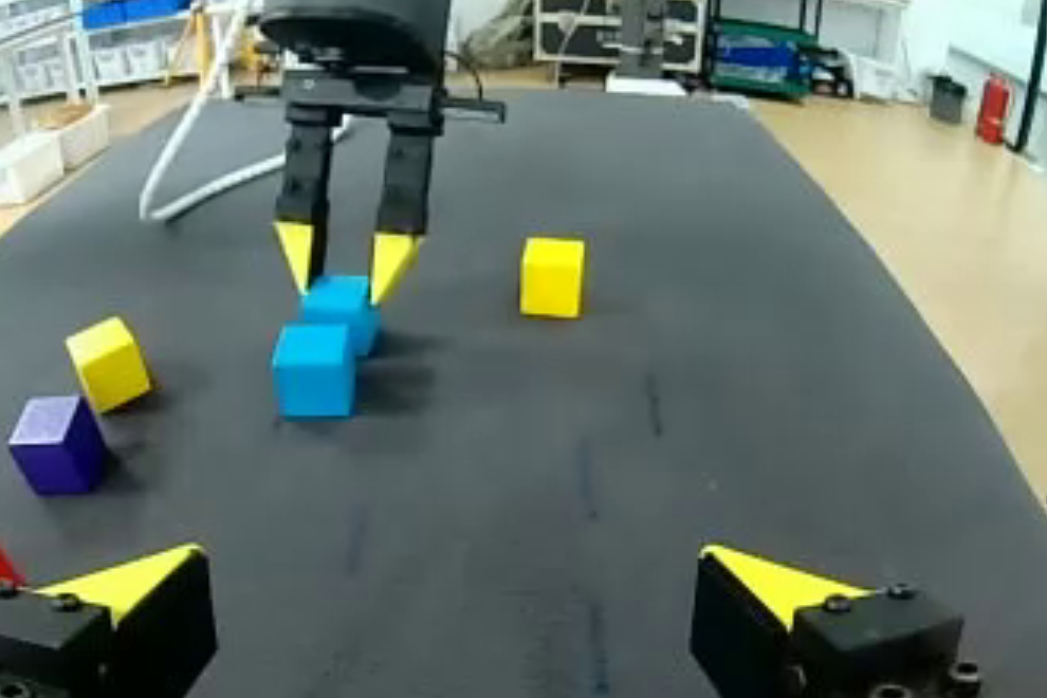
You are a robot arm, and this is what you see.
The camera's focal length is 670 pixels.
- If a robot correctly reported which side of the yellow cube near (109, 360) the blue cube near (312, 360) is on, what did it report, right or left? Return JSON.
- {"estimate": "right"}
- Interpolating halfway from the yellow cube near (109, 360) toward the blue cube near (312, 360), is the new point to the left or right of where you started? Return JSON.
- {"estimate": "right"}
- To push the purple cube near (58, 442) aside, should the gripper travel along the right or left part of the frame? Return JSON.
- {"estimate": "left"}
